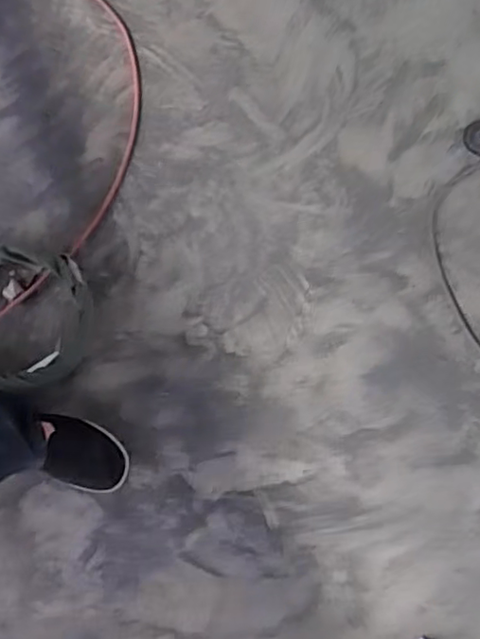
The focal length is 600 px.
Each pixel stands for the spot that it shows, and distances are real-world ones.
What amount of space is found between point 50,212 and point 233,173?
382 millimetres

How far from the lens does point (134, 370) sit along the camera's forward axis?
1.141 metres

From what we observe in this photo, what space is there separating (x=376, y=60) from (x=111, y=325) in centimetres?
77.1

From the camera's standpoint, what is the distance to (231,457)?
1098mm

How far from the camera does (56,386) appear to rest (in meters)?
1.131

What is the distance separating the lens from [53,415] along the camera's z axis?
3.661 feet

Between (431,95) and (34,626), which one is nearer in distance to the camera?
(34,626)

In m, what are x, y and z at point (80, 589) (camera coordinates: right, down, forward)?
(-0.275, 0.464, 1.074)

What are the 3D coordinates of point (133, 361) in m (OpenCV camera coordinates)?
(-0.199, 0.078, 1.145)

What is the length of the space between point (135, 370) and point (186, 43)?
699 millimetres

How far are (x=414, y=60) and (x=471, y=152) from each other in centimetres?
23.0

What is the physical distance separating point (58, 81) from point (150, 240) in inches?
17.27

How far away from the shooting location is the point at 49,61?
4.346 feet

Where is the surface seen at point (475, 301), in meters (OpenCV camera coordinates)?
(0.439, -0.035, 1.117)

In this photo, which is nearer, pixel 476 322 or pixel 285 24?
pixel 476 322

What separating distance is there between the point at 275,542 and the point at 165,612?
21.9cm

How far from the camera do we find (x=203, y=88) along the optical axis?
1259mm

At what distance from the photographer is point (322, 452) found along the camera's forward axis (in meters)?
1.094

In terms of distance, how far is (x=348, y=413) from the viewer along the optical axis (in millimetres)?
1102

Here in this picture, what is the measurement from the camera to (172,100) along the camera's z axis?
4.139 feet
